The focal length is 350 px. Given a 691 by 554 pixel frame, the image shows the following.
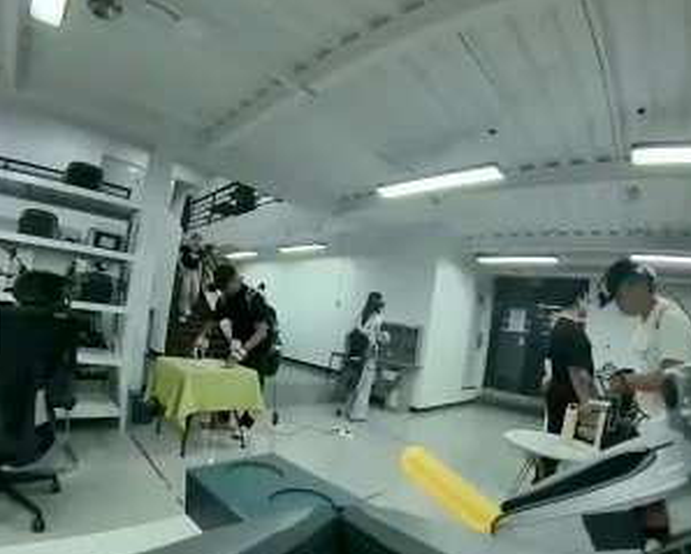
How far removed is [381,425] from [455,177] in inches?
109.64

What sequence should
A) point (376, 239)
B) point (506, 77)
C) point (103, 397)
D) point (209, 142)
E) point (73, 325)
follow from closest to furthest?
1. point (73, 325)
2. point (506, 77)
3. point (103, 397)
4. point (209, 142)
5. point (376, 239)

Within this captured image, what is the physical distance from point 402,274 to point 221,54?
382.8 centimetres

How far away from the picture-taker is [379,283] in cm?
551.8

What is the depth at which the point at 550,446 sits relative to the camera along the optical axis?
53.96 inches

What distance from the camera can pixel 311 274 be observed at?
624.9 cm

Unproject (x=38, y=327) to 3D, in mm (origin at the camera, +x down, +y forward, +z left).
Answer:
(163, 1160, 1277)

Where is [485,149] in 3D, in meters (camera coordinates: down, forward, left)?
(-1.211, 3.121, -1.288)

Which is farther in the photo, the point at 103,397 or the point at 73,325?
the point at 103,397

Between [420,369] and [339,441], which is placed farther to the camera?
[420,369]

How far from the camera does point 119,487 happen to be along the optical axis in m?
1.536

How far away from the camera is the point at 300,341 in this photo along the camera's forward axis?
6143 mm

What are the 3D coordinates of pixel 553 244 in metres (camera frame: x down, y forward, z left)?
(-0.549, 4.728, -3.007)

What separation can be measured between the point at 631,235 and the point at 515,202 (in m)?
1.864

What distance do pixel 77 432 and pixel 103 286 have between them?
1.163 metres

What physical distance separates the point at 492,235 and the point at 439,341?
1.885 m

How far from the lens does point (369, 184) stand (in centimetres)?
430.4

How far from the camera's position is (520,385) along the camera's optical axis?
5381 millimetres

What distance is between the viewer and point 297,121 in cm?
313.4

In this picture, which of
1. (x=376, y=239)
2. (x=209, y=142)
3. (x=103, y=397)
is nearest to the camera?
(x=103, y=397)

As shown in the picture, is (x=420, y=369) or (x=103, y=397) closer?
(x=103, y=397)

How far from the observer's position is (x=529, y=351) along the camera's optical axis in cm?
542.2

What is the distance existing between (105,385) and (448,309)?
4.583 metres
